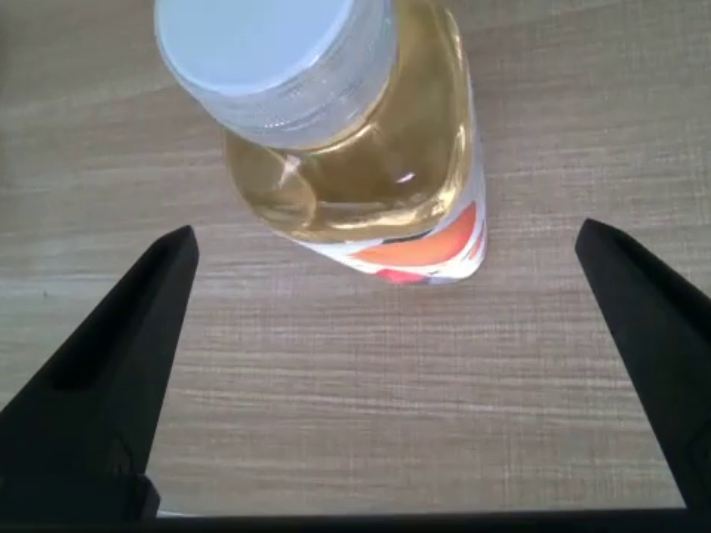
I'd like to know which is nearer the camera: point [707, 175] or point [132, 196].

point [707, 175]

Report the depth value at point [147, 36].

327 millimeters

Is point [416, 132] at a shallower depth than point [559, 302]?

yes

